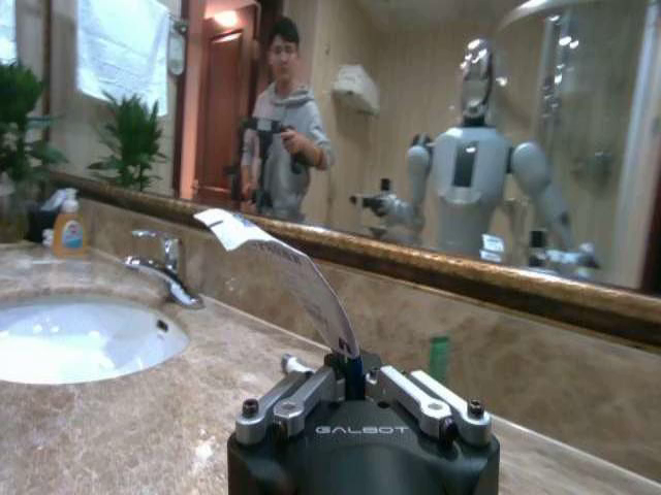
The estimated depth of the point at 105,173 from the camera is 140 cm.
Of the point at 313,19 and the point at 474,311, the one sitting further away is the point at 313,19.
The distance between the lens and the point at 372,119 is 326 cm.
